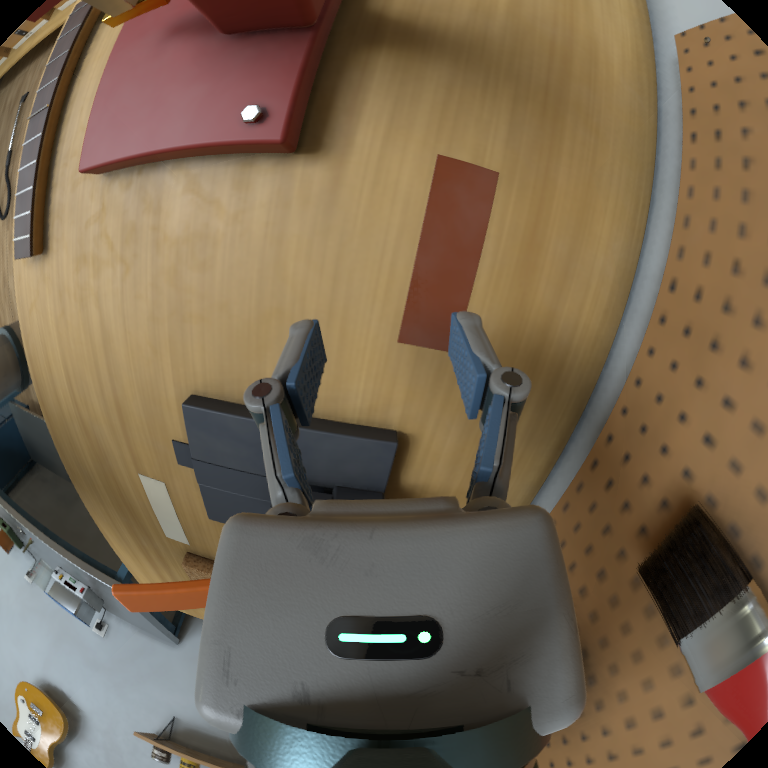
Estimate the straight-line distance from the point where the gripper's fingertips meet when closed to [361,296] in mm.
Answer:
90

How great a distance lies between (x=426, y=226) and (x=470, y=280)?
49 millimetres

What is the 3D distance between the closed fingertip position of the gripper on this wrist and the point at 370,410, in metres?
0.122

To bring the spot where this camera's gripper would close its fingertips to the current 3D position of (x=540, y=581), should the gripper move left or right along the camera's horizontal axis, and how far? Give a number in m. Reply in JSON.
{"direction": "right", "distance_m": 0.027}

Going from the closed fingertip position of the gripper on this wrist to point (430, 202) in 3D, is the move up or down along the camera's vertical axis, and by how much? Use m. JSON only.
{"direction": "up", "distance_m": 0.106}

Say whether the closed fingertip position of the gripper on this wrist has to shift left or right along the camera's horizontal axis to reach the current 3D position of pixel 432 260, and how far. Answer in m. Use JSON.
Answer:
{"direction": "right", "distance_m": 0.032}

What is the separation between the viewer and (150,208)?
0.551 ft

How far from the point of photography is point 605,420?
0.228 m

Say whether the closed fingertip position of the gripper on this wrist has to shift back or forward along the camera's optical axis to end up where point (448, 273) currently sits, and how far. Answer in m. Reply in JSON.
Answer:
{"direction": "forward", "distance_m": 0.066}

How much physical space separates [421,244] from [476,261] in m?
0.041

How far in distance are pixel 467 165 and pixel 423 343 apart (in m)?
0.134

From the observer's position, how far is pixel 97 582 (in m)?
0.569

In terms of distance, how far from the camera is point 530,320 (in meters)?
0.218

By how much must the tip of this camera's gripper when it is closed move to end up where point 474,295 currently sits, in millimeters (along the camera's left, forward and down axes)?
(-64, 75, -49)

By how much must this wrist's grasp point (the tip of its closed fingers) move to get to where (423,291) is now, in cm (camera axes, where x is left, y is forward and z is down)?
(-2.7, 7.2, -5.0)

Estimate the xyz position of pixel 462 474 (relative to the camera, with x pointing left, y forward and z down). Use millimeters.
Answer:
(-77, 286, 89)

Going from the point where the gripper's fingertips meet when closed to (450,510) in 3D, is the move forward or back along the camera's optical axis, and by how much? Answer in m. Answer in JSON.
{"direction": "back", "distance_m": 0.077}

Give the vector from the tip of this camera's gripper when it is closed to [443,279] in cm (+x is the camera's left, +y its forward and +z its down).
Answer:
(-4.0, 6.8, -5.8)

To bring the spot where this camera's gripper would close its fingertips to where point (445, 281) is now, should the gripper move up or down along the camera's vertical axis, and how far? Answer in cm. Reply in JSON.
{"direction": "up", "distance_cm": 5.7}

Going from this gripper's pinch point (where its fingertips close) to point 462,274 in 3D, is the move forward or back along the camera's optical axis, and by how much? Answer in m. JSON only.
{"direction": "forward", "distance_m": 0.067}
